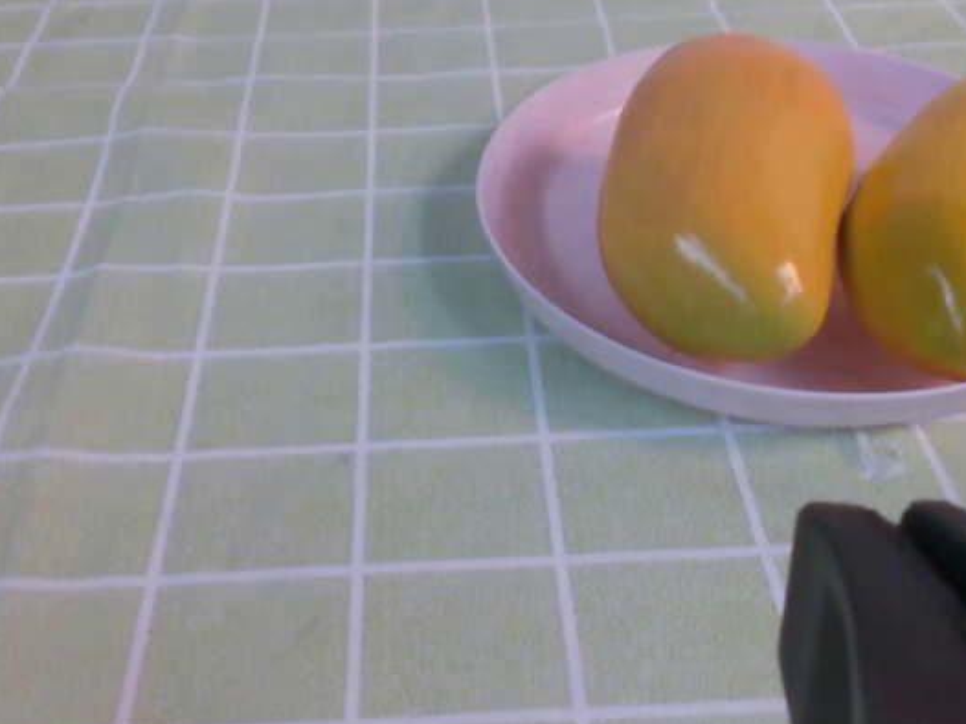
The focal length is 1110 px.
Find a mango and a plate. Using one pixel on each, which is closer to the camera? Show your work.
Mango: pixel (728, 169), depth ≈ 27.9 cm
Plate: pixel (540, 169), depth ≈ 37.5 cm
Depths: 27.9 < 37.5
Closer: mango
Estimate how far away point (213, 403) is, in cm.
30.6
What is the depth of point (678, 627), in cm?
24.6
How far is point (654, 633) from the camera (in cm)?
24.5
